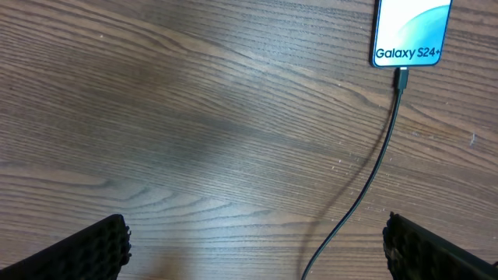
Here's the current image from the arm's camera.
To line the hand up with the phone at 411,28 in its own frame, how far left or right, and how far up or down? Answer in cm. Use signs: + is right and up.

[16, 6]

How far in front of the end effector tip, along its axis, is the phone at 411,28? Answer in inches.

8

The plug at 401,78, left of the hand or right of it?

right

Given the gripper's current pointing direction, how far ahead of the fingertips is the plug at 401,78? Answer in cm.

19

